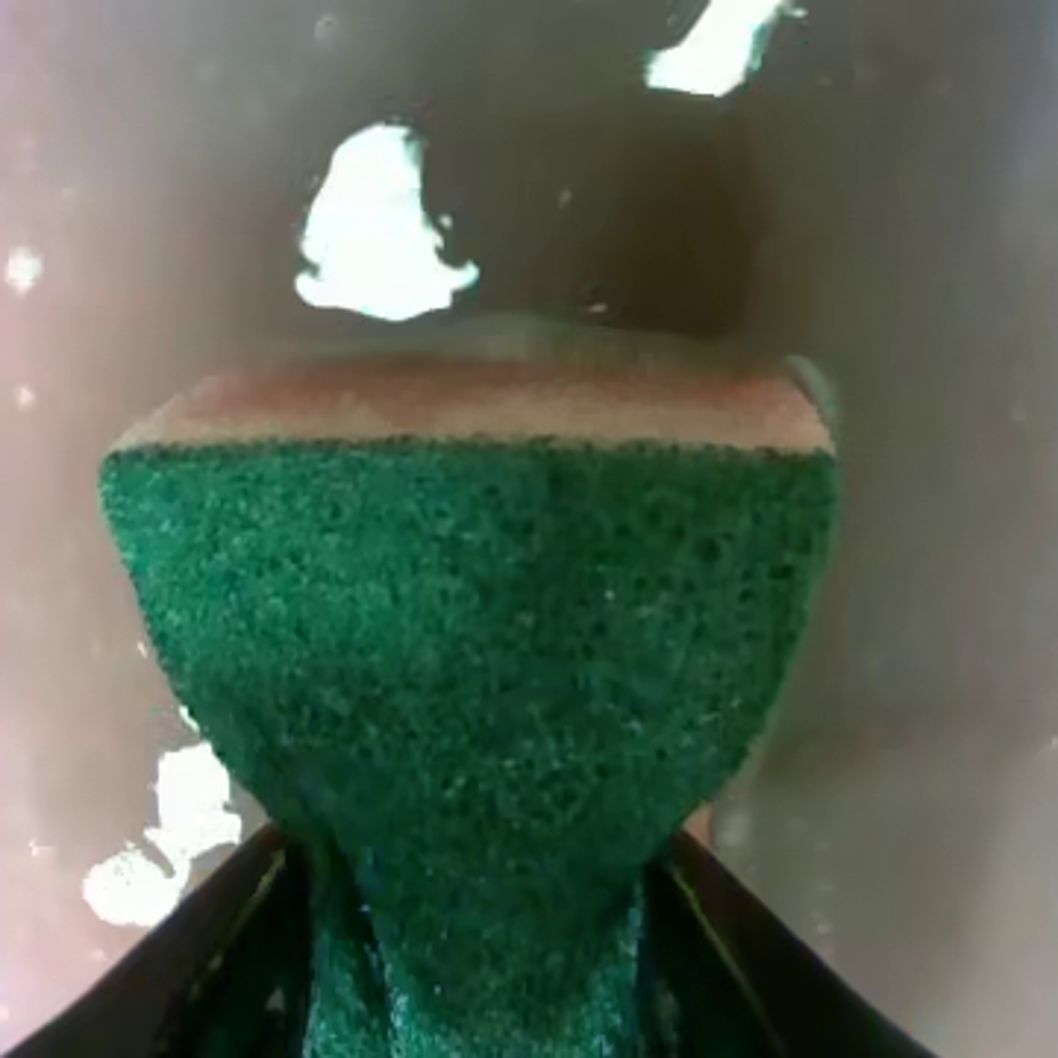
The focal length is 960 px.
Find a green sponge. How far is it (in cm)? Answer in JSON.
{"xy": [465, 630], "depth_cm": 7.5}
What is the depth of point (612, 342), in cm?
8.8
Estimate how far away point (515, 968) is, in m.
0.086
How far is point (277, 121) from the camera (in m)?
0.084
